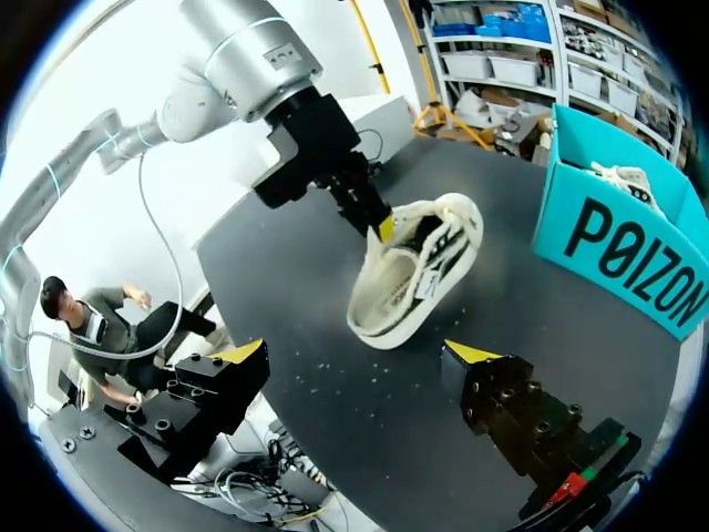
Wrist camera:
> Looking at this photo, is the surface at column 209, row 110 farther from the camera than the surface at column 317, row 196? (yes/no)
No
> Find which of the surface at column 550, row 221 and the surface at column 158, row 247 lies farther from the camera.
surface at column 158, row 247
> is the camera less than 29 inches away from the surface at column 225, row 340
(yes/no)
No
> Say which is more distant from the camera: the surface at column 295, row 298 or the surface at column 254, row 279.
surface at column 254, row 279
> I'm wondering how far the surface at column 550, row 221 is from the surface at column 317, row 196. [inches] A rough figure will do. Just the number.
19
